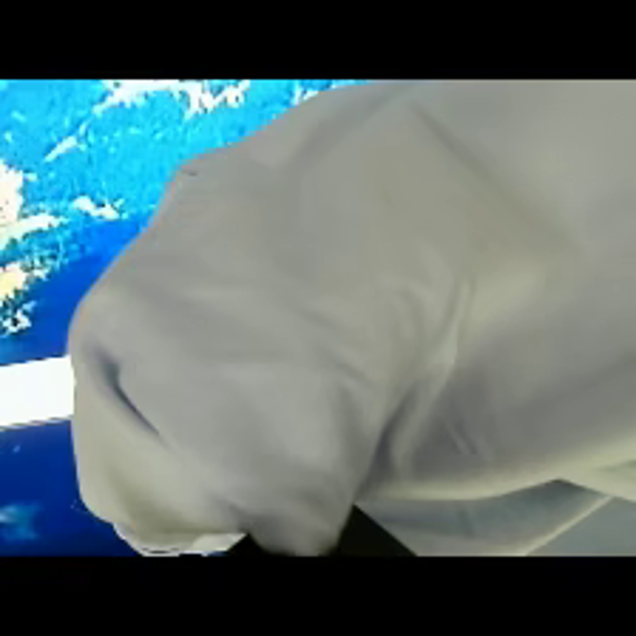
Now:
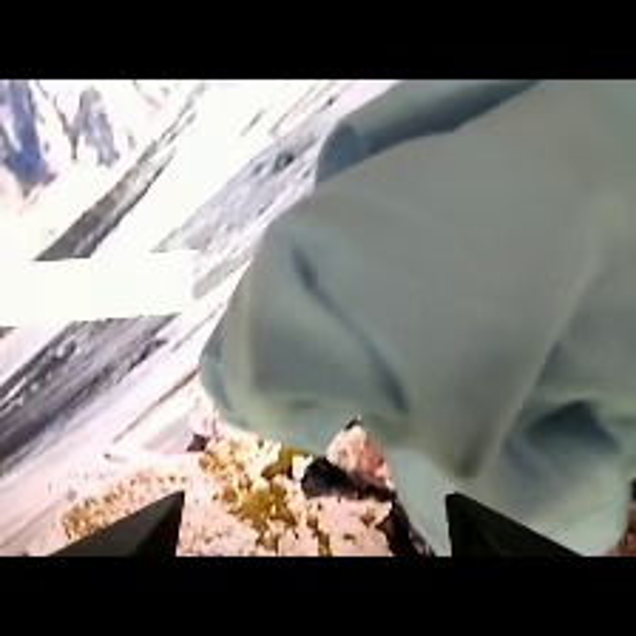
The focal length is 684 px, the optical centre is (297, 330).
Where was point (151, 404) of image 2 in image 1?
out of view
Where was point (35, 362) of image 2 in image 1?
out of view
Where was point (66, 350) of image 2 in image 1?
out of view
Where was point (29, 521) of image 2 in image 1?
out of view
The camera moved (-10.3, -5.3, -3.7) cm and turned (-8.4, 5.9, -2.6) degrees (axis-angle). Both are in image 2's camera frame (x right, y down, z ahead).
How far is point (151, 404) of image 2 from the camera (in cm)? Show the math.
Same point in image 1: out of view, so can't triangulate
Estimated depth ≈ 29.9 cm
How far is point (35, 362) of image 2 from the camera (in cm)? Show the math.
Same point in image 1: out of view, so can't triangulate
Estimated depth ≈ 29.1 cm
